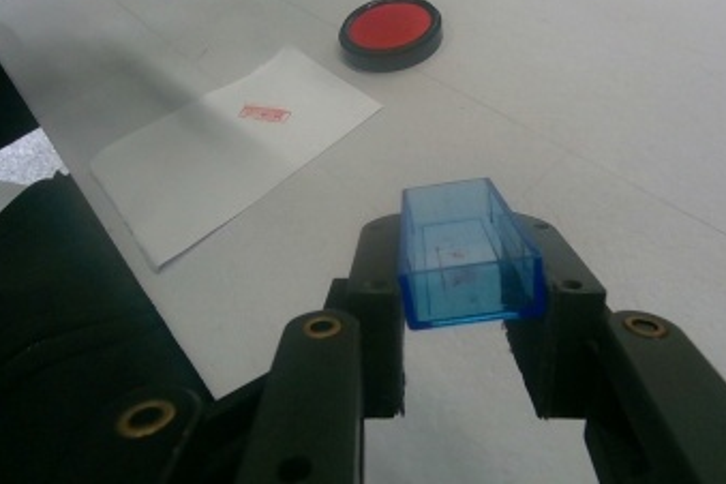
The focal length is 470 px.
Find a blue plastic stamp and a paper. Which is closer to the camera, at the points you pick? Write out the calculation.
Blue plastic stamp: at (472, 279), depth ≈ 8.1 cm
Paper: at (198, 165), depth ≈ 27.3 cm
Compare the depths: 8.1 < 27.3
Closer to the camera: blue plastic stamp
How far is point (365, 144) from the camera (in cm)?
26.3
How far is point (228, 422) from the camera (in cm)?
6.3
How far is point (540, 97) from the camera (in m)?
0.266
